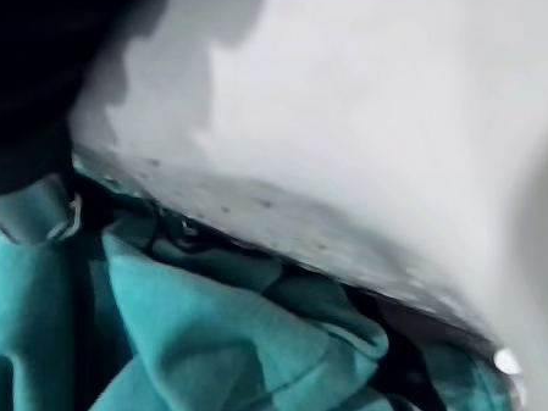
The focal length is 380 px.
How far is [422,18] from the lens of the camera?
0.047 metres

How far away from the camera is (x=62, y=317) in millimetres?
90

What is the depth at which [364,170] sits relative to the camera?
5.4 cm

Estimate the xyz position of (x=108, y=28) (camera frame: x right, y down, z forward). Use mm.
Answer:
(-28, -29, 61)

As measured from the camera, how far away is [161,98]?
0.203 feet

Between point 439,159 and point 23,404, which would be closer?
point 439,159

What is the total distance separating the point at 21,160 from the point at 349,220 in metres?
0.059

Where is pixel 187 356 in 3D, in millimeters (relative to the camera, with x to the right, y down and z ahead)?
(-18, 32, 80)

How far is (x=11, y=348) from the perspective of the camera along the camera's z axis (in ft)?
0.276

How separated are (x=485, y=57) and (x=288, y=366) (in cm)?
6.9

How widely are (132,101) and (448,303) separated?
69mm

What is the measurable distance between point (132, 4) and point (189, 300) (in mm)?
58

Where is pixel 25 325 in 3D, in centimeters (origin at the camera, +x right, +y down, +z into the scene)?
(-5.9, 2.8, 8.6)

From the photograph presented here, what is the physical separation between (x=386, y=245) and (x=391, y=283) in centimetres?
2.4

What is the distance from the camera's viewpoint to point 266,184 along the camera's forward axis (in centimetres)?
6.1

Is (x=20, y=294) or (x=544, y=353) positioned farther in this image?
(x=20, y=294)

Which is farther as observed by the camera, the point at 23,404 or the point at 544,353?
the point at 23,404

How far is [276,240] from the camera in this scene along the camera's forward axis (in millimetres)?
87

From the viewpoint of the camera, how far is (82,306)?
95 mm

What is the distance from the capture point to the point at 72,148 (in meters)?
0.075
